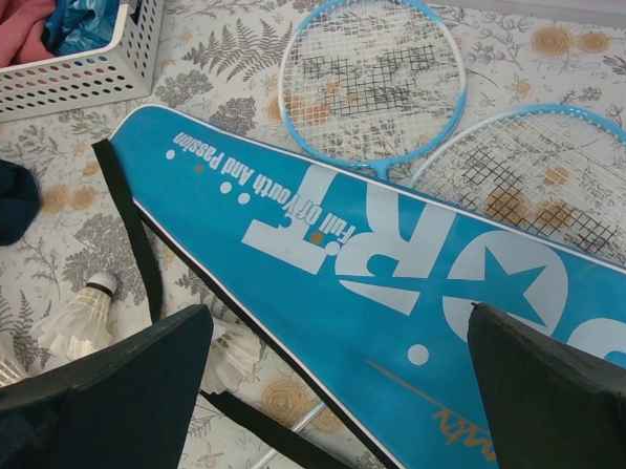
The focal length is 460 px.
Which way should I jog the tool to line it up with the white cap, left or right? Answer: Pretty sure it's left.
How far does the hand need to go straight ahead to be even with the white cap? Answer: That'd be 7.3 inches.
